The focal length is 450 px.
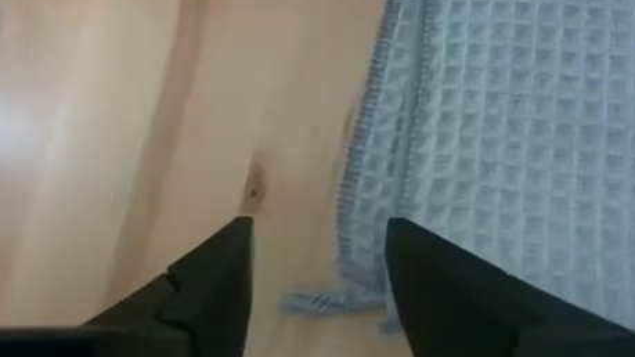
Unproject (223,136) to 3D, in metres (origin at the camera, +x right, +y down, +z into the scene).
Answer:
(-0.035, -0.016, 0.164)

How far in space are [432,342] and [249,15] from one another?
13.3 centimetres

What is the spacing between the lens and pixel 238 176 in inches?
6.34

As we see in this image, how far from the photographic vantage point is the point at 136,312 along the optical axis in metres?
0.06

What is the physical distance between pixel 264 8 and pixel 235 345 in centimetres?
12.7

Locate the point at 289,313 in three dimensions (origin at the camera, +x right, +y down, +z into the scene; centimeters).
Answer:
(-1.0, 4.5, 15.3)

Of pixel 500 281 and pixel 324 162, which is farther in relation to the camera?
pixel 324 162

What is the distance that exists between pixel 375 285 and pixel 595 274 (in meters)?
0.07

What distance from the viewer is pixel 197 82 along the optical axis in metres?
0.17

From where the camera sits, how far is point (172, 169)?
165mm

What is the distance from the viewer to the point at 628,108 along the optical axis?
146 mm

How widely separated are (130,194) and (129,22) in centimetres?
7.1

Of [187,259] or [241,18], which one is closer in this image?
[187,259]

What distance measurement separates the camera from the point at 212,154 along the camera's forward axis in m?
0.16

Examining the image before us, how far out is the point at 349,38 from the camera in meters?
0.16

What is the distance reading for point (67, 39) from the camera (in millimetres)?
179

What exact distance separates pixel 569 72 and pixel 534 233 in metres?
0.05

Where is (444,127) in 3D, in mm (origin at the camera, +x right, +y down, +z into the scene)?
(42, -17, 153)

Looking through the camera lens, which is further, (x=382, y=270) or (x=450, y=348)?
(x=382, y=270)

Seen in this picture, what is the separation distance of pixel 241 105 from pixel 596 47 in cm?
12.0

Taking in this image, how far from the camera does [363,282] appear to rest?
15.0 centimetres
